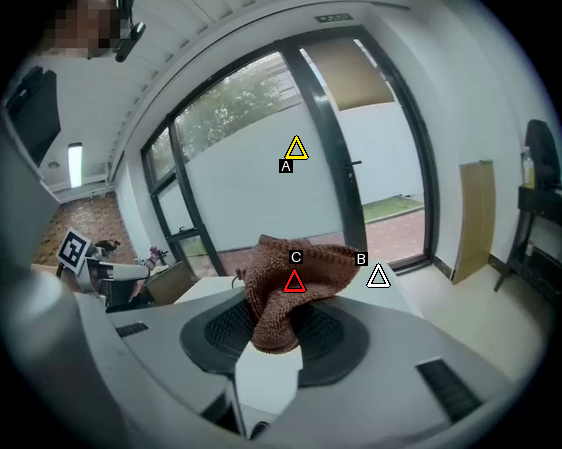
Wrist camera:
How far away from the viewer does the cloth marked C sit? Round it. Around 8 cm
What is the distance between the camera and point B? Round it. Around 59 cm
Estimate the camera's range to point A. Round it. Around 99 cm
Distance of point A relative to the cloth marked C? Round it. Around 113 cm
